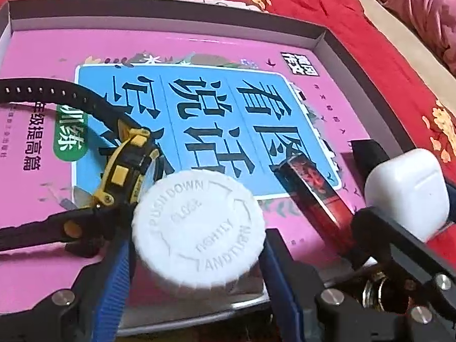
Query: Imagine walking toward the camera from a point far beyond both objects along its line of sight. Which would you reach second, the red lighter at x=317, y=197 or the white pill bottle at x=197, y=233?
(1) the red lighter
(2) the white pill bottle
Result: (2)
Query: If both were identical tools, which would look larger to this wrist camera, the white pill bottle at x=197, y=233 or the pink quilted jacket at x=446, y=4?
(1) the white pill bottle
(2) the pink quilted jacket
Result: (1)
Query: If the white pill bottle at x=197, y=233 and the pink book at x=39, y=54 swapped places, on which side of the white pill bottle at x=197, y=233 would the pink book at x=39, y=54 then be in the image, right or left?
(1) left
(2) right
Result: (2)
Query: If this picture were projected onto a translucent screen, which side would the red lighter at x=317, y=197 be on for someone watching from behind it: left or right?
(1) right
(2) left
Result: (2)
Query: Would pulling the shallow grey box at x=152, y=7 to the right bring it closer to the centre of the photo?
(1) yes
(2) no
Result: (1)
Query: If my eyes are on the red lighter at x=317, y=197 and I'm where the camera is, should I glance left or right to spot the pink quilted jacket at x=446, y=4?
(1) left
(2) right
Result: (2)
